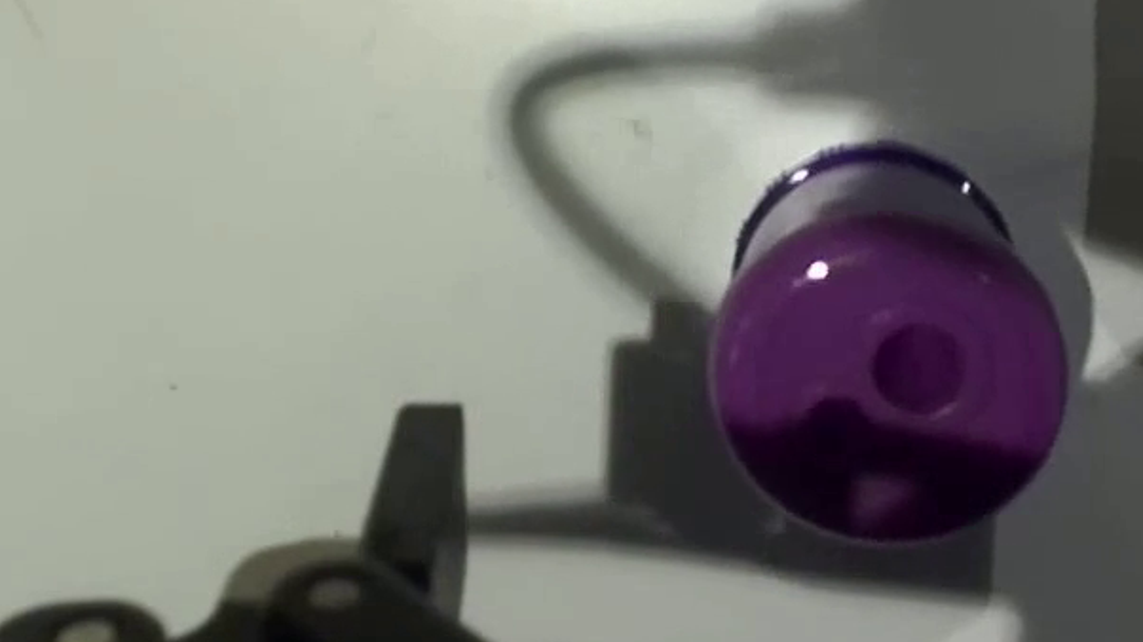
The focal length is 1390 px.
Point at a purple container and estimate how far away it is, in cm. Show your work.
Pixel: (889, 373)
Endpoints: (725, 438), (1024, 265)
Apparent size = √((1024 - 725)² + (438 - 265)²) = 345 px
Real size ≈ 4.3 cm
Distance = focal length · real size / apparent size = 1390 · 4.3 / 345 = 17.3 cm
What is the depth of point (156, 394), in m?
0.262
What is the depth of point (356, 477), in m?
0.260
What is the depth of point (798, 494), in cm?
18.1
